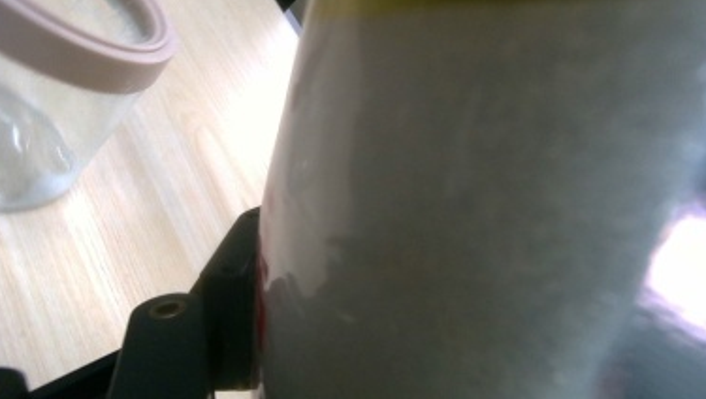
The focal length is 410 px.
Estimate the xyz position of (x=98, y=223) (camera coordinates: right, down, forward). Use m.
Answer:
(-0.121, 0.011, 0.190)

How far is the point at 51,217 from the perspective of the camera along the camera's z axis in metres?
0.17

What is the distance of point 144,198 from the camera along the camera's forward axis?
21.9 centimetres

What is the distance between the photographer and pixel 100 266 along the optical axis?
17.8cm

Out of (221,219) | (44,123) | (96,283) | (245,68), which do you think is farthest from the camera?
(245,68)

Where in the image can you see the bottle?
[511, 213]

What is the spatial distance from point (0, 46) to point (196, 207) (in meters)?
0.14

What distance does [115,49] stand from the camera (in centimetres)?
12.9

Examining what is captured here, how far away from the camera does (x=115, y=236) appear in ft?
0.63

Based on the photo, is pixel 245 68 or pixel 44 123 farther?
pixel 245 68

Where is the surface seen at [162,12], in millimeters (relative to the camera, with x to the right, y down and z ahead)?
(-74, -73, 157)

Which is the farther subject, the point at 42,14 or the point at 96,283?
the point at 96,283

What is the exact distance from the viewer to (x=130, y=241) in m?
0.20

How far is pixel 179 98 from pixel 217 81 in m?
0.06

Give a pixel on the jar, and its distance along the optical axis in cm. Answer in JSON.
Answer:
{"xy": [27, 93], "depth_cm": 13.0}

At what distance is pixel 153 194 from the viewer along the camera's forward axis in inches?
8.89

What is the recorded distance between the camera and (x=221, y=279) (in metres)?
0.07

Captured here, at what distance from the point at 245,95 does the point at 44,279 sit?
0.26m
